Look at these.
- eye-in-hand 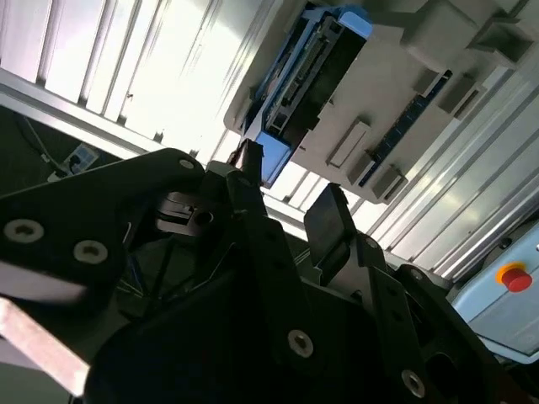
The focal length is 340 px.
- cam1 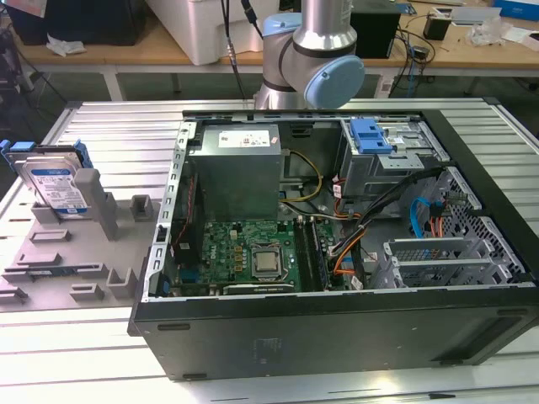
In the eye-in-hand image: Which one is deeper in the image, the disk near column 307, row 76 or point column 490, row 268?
point column 490, row 268
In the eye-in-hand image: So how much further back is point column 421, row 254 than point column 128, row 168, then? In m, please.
0.349
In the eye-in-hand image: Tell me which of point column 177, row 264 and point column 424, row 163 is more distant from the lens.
point column 177, row 264
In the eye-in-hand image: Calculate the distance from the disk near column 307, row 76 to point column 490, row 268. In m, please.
0.377
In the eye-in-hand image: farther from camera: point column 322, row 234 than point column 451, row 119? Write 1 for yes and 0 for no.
0
